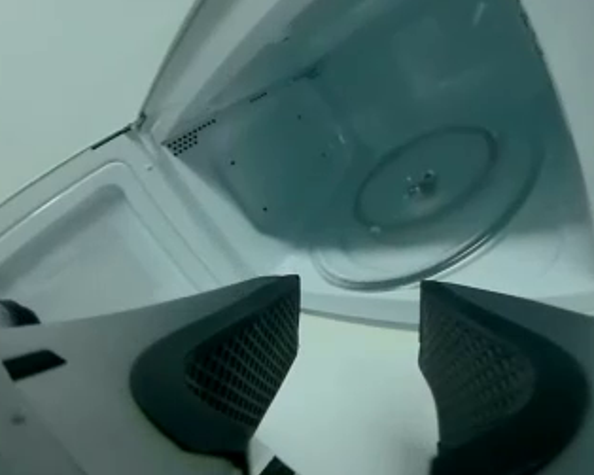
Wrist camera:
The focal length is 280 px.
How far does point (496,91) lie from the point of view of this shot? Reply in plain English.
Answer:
The range from the camera to point (496,91) is 242 mm.
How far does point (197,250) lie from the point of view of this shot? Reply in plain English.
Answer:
The range from the camera to point (197,250) is 287 mm.
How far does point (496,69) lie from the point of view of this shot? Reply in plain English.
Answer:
The range from the camera to point (496,69) is 222 mm.
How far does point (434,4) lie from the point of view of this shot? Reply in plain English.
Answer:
The range from the camera to point (434,4) is 213 mm.
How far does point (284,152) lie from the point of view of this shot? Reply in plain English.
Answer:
The range from the camera to point (284,152) is 354 mm.
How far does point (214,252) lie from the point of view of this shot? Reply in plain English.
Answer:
The range from the camera to point (214,252) is 296 mm.
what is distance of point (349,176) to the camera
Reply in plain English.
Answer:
The estimated depth of point (349,176) from the camera is 405 mm.
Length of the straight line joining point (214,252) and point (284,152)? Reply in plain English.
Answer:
Measured point to point, point (214,252) and point (284,152) are 149 mm apart.
